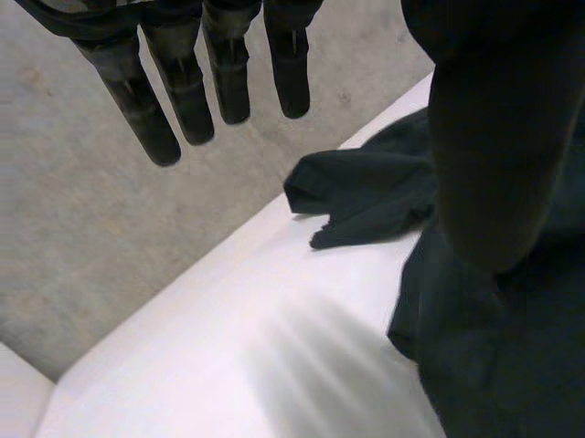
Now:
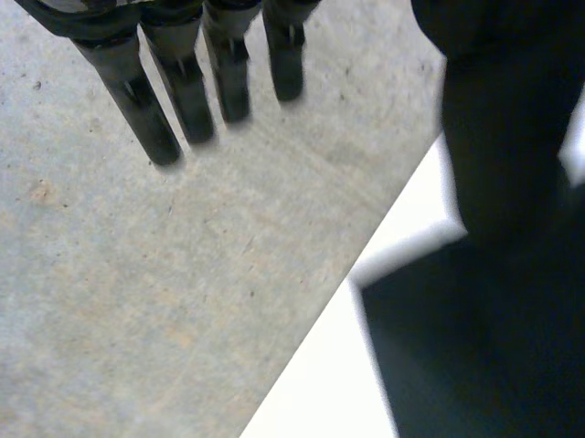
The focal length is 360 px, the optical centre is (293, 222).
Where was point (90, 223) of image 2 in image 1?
out of view
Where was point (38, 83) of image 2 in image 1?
out of view
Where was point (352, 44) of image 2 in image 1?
out of view
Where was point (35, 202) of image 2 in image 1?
out of view
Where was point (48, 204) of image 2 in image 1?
out of view
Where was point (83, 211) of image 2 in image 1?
out of view
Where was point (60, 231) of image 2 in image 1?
out of view
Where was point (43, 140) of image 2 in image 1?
out of view
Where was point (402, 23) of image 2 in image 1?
out of view
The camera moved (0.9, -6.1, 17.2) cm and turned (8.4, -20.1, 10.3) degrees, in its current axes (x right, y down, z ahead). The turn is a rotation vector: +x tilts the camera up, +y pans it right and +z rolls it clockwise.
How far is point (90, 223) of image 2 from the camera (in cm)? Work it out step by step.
In image 1: out of view, so can't triangulate
Estimated depth ≈ 51.7 cm
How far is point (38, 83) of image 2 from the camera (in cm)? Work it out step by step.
In image 1: out of view, so can't triangulate
Estimated depth ≈ 51.8 cm
